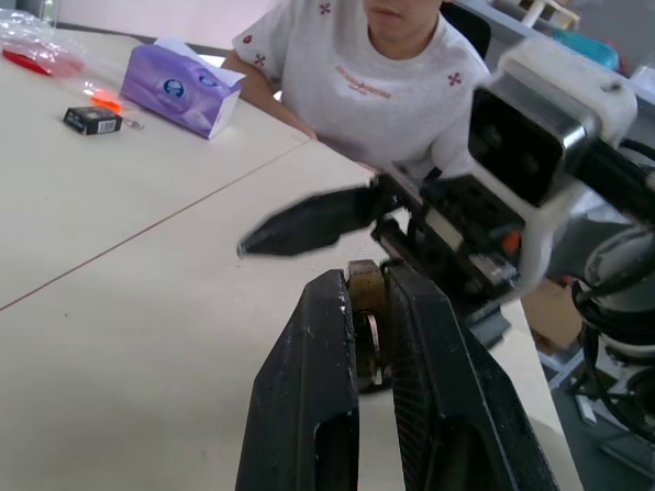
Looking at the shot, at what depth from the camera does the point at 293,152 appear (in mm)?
631

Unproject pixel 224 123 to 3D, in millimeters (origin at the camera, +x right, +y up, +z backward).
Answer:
(-132, 157, -558)

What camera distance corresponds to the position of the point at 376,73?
0.80 metres

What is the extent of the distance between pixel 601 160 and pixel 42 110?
44.4 cm

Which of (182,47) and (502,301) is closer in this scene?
(502,301)

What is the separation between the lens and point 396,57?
792 mm

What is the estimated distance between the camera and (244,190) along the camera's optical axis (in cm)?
44.8

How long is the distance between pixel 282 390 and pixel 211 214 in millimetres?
332

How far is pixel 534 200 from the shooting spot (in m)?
0.15

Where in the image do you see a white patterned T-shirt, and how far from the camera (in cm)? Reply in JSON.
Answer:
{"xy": [357, 74], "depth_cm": 79.8}

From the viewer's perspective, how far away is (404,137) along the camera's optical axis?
824 millimetres

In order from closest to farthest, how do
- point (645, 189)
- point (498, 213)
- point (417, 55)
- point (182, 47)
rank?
point (645, 189), point (498, 213), point (182, 47), point (417, 55)

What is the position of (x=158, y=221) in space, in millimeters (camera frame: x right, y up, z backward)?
(-131, 19, -335)

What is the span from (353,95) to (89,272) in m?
0.65

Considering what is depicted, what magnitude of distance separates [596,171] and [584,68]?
3.4 centimetres

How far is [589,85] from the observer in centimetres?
13.5

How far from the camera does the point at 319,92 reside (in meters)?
0.82

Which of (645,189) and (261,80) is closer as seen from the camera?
(645,189)
